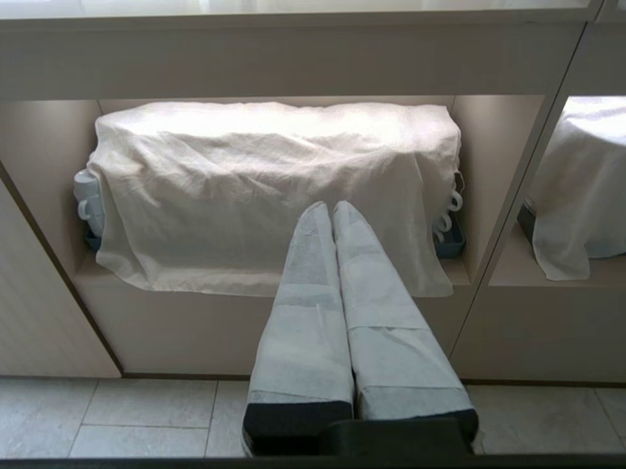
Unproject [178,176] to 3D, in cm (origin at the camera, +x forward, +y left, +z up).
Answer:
(82.7, 26.5, 11.3)

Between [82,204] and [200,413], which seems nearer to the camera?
[82,204]

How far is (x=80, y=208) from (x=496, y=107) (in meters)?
0.781

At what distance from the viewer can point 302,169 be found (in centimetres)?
82.1

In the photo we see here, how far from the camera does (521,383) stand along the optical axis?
3.648ft

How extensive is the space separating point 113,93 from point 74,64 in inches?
2.18

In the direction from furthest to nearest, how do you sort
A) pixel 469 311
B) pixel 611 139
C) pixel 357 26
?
pixel 469 311 > pixel 611 139 > pixel 357 26

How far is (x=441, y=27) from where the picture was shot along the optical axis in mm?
515

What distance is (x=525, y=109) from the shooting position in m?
0.631

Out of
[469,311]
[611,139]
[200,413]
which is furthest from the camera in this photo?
[200,413]

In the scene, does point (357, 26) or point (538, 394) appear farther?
point (538, 394)

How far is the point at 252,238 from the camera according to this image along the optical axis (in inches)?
33.55

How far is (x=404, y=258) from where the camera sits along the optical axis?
0.828m

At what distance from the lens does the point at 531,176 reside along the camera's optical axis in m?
0.671

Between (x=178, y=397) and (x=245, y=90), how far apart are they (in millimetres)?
843

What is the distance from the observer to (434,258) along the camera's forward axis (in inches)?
33.27

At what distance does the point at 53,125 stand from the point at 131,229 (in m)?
0.239

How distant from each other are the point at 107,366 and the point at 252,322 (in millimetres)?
419

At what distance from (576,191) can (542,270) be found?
0.165 m

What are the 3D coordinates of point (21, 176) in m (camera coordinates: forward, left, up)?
(0.695, 0.491, 0.098)

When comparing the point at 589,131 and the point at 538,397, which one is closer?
the point at 589,131

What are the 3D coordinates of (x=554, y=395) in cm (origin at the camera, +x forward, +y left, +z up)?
(110.4, -61.5, -41.1)

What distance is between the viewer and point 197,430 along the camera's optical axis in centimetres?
103.2
